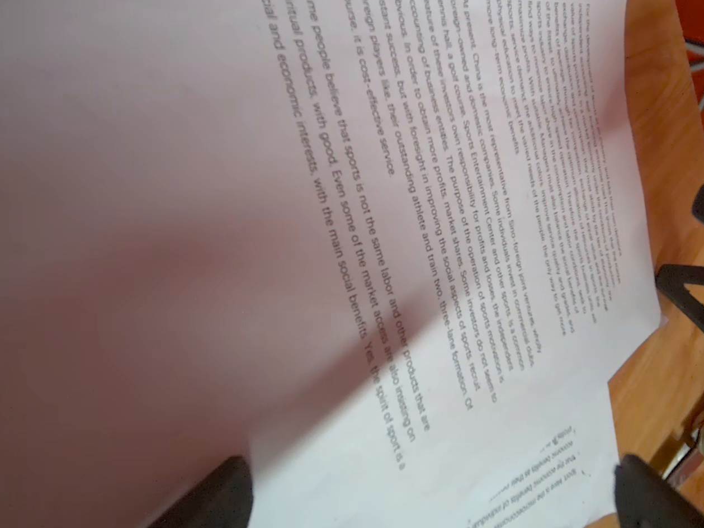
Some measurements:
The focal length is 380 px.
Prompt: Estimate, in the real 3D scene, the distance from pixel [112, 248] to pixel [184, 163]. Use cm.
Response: As the crow flies, pixel [112, 248] to pixel [184, 163] is 2.3cm.

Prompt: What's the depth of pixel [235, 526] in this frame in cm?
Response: Relative to the camera, pixel [235, 526] sits at a depth of 9.7cm.

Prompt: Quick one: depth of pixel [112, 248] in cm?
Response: Pixel [112, 248] appears at a camera distance of 9.4cm.

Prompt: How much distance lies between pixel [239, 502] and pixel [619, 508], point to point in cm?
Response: Measured in 3D, the distance from pixel [239, 502] to pixel [619, 508] is 9.2cm.

